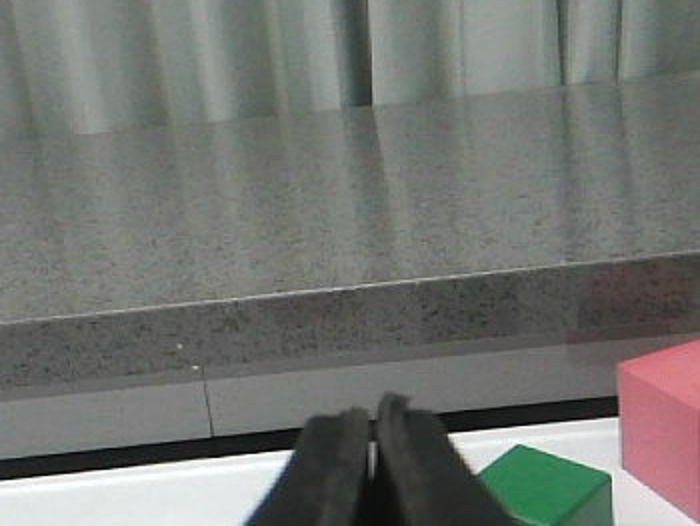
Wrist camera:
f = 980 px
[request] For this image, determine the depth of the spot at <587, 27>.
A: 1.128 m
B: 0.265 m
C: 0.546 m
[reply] A
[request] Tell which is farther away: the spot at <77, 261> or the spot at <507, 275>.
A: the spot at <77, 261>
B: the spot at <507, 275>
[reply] A
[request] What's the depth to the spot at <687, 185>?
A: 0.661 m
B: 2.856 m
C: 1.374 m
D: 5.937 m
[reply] A
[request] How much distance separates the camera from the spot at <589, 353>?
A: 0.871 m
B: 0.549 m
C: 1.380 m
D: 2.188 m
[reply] B
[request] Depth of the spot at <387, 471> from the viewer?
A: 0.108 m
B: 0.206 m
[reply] A
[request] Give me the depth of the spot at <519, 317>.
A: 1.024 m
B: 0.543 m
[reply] B
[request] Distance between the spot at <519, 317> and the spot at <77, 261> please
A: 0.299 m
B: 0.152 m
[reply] A
